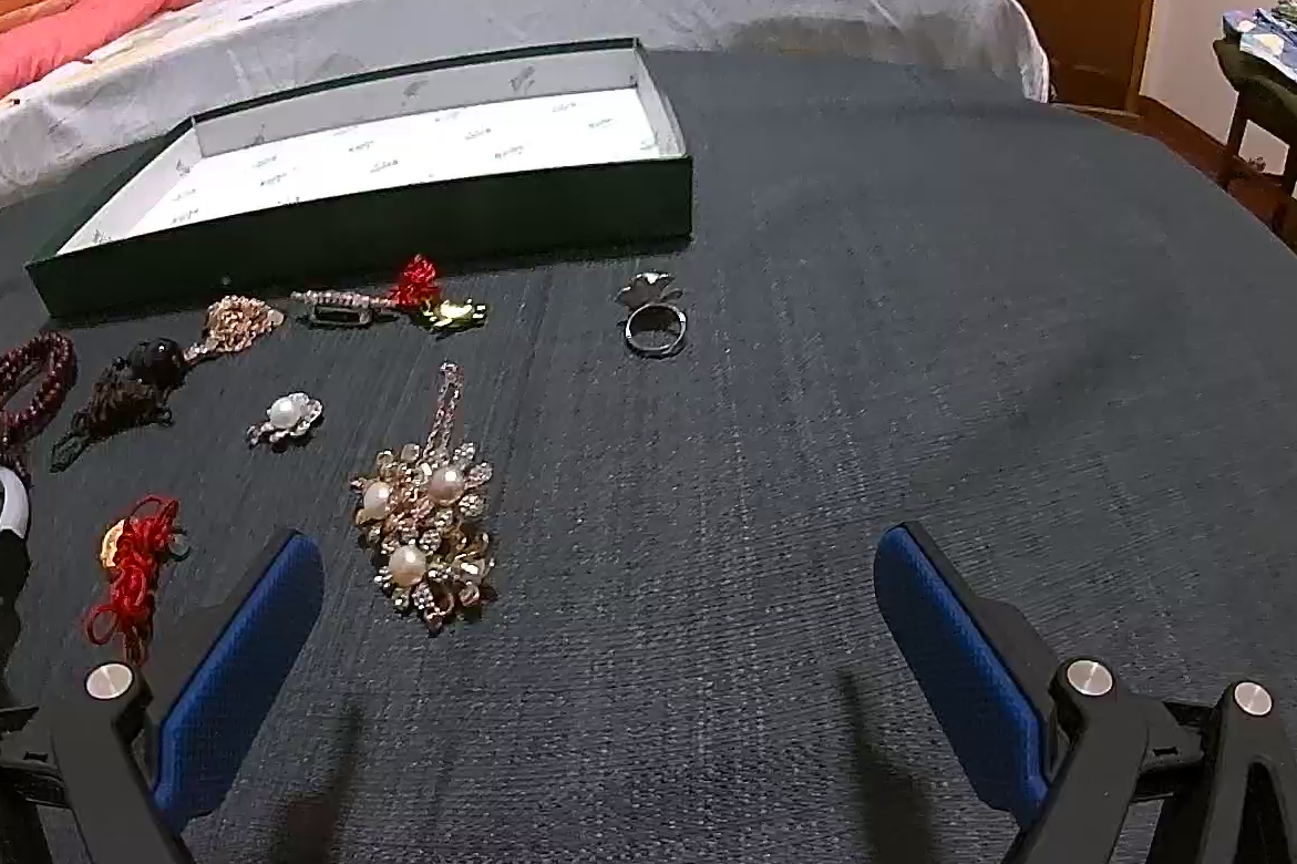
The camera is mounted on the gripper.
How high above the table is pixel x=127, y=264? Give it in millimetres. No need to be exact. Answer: 24 mm
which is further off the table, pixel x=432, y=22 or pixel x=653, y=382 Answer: pixel x=432, y=22
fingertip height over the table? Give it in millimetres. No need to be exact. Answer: 26 mm
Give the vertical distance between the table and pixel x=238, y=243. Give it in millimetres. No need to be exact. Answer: 23 mm
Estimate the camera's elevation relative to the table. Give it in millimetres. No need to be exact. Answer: 135 mm
